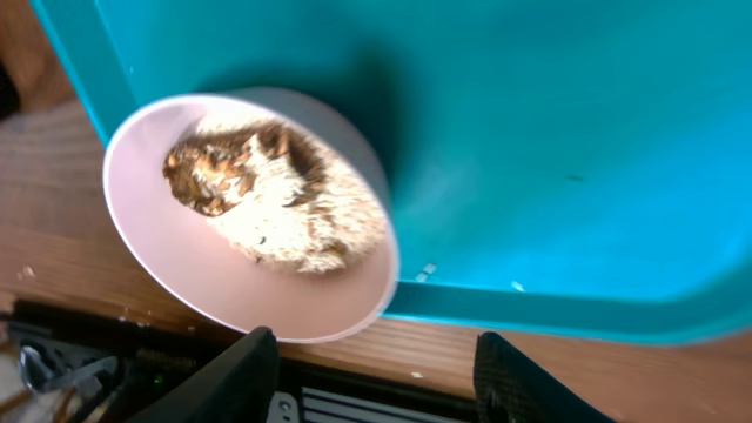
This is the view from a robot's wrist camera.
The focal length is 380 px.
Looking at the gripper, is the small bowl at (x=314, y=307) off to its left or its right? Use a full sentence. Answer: To bring the tool in line with the small bowl, nudge it left.
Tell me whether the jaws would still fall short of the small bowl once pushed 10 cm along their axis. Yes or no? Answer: No
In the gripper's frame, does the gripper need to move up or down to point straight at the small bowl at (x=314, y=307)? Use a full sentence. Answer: In the gripper frame, the vertical direction toward the small bowl at (x=314, y=307) is down.
